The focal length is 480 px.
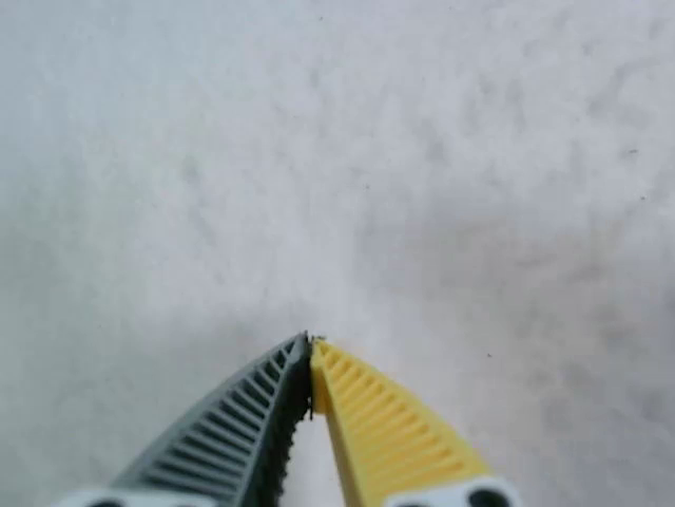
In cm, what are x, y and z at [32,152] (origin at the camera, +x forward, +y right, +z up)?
(17.7, -11.4, 3.8)

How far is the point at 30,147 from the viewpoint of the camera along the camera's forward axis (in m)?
0.178

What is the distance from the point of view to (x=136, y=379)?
0.149 metres

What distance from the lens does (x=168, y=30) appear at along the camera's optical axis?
0.187 m

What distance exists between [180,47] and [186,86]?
0.018 meters

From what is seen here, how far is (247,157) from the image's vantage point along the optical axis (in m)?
0.168

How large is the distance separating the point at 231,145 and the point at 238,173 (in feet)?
0.039

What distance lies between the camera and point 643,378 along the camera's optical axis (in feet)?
0.450

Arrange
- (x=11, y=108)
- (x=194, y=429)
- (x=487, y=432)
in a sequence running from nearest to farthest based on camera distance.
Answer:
(x=194, y=429) < (x=487, y=432) < (x=11, y=108)

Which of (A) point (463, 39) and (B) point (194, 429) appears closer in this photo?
(B) point (194, 429)

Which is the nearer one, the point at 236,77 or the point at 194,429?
the point at 194,429

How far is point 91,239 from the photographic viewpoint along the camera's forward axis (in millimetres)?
165

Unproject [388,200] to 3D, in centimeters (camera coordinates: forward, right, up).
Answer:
(15.9, 1.6, 1.8)

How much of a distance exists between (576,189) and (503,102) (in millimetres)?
39

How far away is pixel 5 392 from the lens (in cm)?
15.2

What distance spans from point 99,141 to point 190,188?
41mm

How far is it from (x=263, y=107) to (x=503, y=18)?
9.4cm

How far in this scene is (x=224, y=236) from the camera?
16.1 cm

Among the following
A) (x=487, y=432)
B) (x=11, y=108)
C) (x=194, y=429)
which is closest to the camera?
(x=194, y=429)

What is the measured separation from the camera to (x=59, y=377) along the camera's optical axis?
152mm

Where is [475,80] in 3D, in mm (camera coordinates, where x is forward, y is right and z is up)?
(169, 48, 61)

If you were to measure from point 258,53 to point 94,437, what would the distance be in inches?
5.63
